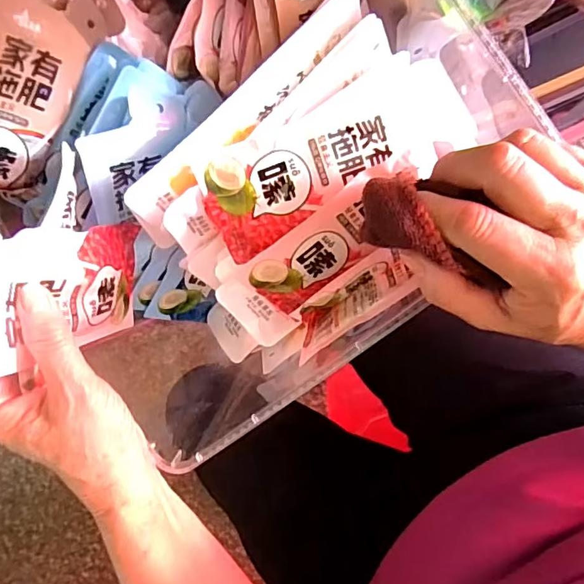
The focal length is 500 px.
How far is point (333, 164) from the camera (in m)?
0.299
